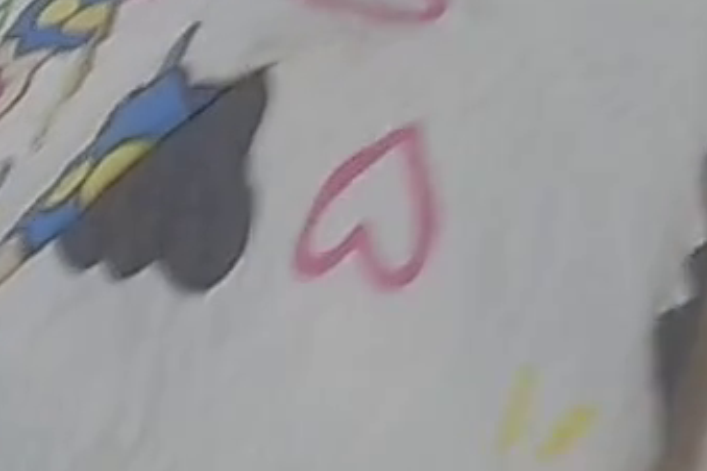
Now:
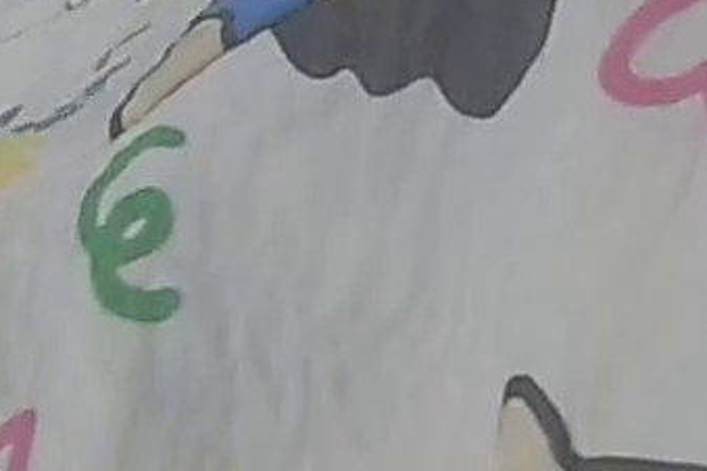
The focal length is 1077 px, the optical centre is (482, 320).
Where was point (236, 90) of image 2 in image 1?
[28, 289]
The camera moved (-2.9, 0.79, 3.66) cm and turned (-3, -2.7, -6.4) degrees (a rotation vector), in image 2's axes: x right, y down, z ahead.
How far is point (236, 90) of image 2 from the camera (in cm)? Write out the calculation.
Match in image 1: (28, 289)
Lens distortion: too large to triangulate
Depth by eye ≈ 11.7 cm
